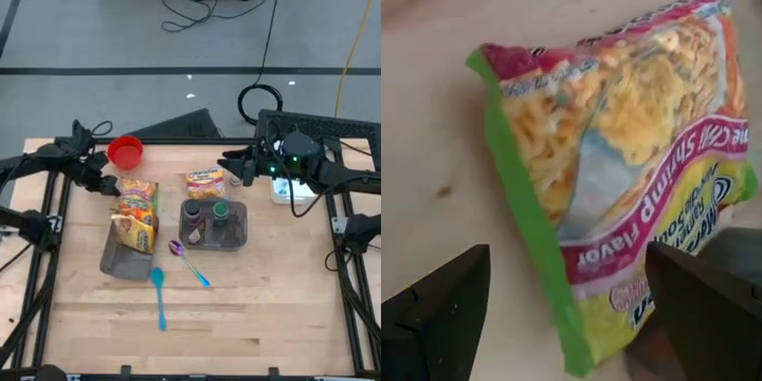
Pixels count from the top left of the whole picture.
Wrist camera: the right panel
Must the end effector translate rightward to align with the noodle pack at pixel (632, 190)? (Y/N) Y
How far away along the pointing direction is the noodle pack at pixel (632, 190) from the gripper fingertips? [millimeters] 5
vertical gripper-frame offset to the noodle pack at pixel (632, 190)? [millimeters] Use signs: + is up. 19
